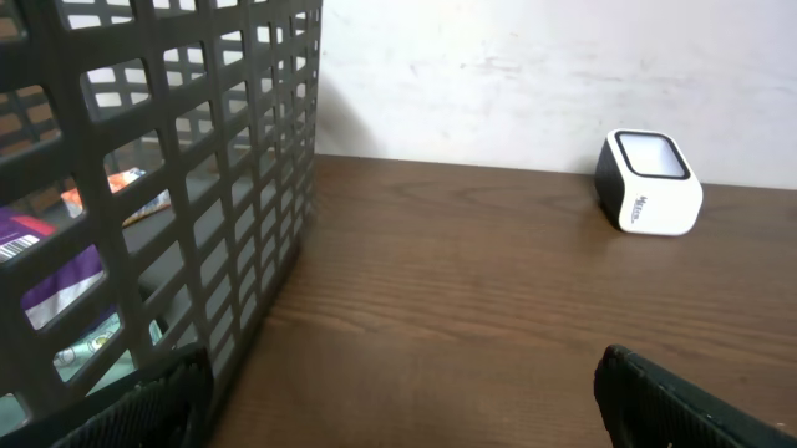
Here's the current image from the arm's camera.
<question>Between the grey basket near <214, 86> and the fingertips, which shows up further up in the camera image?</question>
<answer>The grey basket near <214, 86></answer>
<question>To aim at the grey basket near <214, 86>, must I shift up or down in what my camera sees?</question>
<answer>Up</answer>
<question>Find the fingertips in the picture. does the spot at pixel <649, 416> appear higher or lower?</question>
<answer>Lower</answer>
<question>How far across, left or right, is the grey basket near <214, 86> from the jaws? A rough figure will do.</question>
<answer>Left: 8 centimetres</answer>
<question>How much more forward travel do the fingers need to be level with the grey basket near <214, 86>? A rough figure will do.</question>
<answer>11 centimetres</answer>
